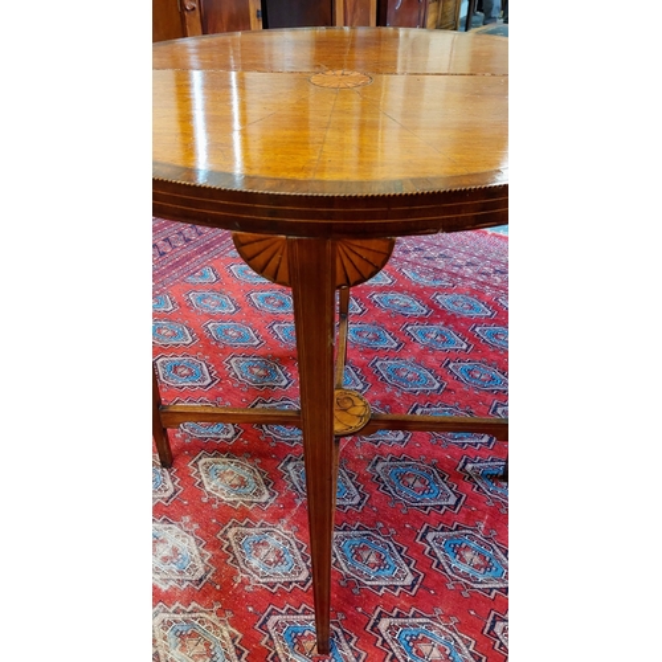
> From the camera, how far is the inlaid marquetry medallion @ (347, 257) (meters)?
1.933 meters or so.
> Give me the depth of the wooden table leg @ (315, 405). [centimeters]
About 139.7 centimeters.
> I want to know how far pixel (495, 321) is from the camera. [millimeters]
2435 millimeters from the camera.
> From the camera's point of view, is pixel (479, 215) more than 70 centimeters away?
yes
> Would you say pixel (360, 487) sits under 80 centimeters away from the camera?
no
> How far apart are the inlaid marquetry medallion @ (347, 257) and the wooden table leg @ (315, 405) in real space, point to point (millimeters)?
Somewhere around 603 millimeters.
